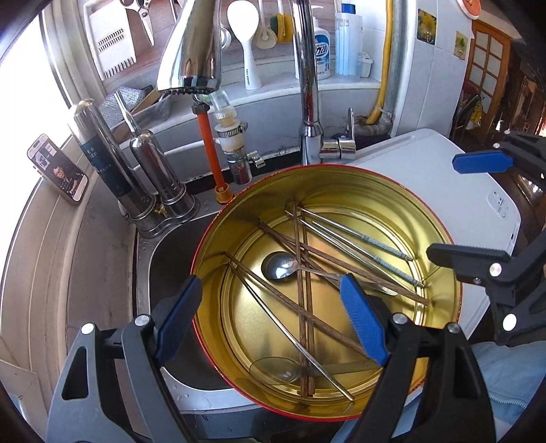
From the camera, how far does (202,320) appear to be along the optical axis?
0.561 ft

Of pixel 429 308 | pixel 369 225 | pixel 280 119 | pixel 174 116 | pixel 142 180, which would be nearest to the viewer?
pixel 429 308

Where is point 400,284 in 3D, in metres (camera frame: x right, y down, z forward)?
(0.162, 0.077, 0.218)

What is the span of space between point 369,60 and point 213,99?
0.455 m

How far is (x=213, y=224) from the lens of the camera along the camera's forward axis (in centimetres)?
21.1

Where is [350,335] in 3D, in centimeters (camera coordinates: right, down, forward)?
(9.0, 12.7, 20.0)

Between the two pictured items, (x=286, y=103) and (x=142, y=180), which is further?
(x=286, y=103)

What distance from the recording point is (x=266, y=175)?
43.6cm

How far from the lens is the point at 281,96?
0.372 meters

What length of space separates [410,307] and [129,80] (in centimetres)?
69.6

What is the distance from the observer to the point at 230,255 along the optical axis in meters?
0.262

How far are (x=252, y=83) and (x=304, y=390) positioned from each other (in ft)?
1.698

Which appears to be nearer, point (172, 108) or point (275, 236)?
point (275, 236)

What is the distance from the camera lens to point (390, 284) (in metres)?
0.217

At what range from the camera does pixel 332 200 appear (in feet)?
0.972

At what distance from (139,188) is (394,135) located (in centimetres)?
61.0

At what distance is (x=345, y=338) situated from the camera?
197mm
